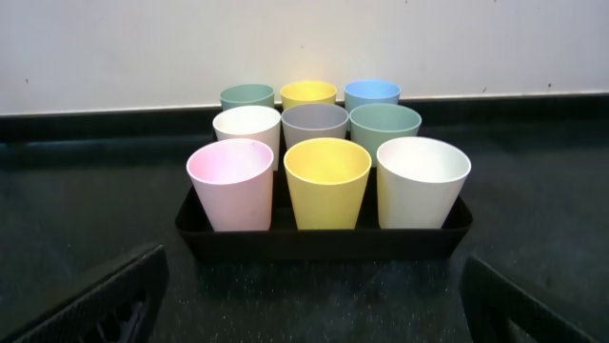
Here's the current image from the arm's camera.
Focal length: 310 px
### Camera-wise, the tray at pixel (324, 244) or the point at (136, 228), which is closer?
The tray at pixel (324, 244).

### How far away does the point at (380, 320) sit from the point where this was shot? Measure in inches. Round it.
9 in.

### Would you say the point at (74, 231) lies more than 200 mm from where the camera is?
Yes.

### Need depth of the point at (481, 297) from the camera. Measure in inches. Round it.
3 in.

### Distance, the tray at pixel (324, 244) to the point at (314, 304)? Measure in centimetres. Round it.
5 cm.

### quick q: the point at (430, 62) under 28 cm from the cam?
No.

